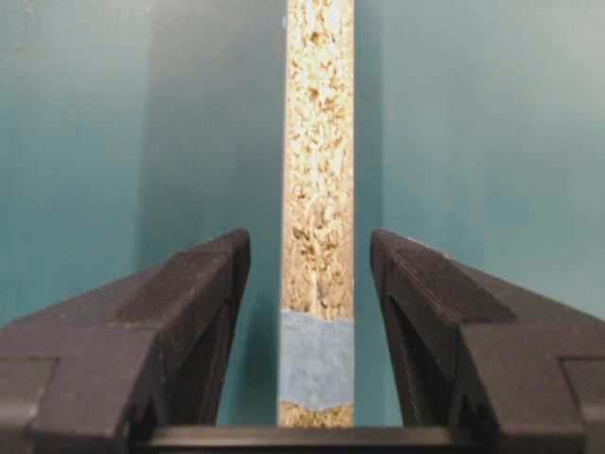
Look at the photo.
> How far away from the viewer does the surface at (537,220) sit?
6.8 centimetres
> Distance from camera: which is greater, the surface at (515,45) or the surface at (302,154)?
the surface at (515,45)
> Camera distance of the surface at (509,227)?
6.8 centimetres
> what's the real distance the surface at (515,45) to the board at (320,170)
3.5 centimetres
> In this picture, how far from the camera is the board at (320,170)?
4.9 centimetres
> How distant is the surface at (302,154) from the surface at (60,267)?
3.3 centimetres
> Depth estimate for the surface at (60,267), please.
6.6 centimetres
